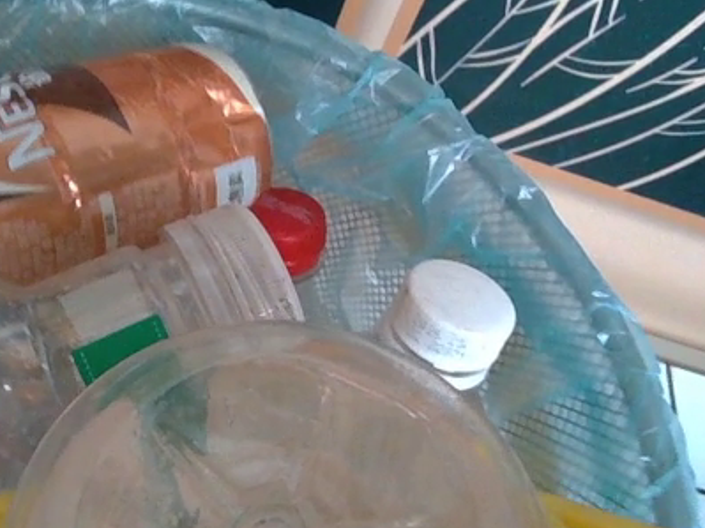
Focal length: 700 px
If this photo is mirrored horizontally, which side of the red cap @ [292, 216] will the white-capped bottle @ [449, 320] be on, left or right?
Left

Would nudging the white-capped bottle @ [449, 320] a little to the left in the camera's view make the gap between the white-capped bottle @ [449, 320] and the gripper larger or smaller?
Smaller

Trimming the picture strip by strip from its top, does the white-capped bottle @ [449, 320] survive longer than the red cap @ [292, 216]?
Yes

Turn the image a quarter turn counterclockwise. Which of the white-capped bottle @ [449, 320] or the red cap @ [292, 216] would then be further right?
The white-capped bottle

